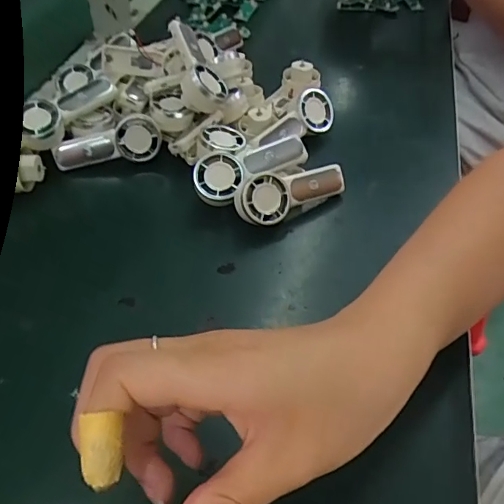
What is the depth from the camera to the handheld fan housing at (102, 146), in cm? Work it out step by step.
Opposite edges: (58, 169), (159, 129)
Physical size parallel to the image plane ≈ 9.5 cm
Apparent size = √((159 - 58)² + (169 - 129)²) = 109 px
Focal length ≈ 490 px
Depth = focal length · physical size / apparent size = 490 · 9.5 / 109 = 42.7 cm
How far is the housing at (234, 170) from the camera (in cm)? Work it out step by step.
Opposite edges: (195, 190), (300, 138)
Physical size parallel to the image plane ≈ 9.3 cm
Apparent size = √((300 - 195)² + (190 - 138)²) = 117 px
Depth = focal length · physical size / apparent size = 490 · 9.3 / 117 = 38.9 cm
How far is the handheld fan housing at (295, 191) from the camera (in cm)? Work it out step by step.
Opposite edges: (237, 213), (339, 165)
Physical size parallel to the image plane ≈ 8.9 cm
Apparent size = √((339 - 237)² + (213 - 165)²) = 113 px
Depth = focal length · physical size / apparent size = 490 · 8.9 / 113 = 38.6 cm
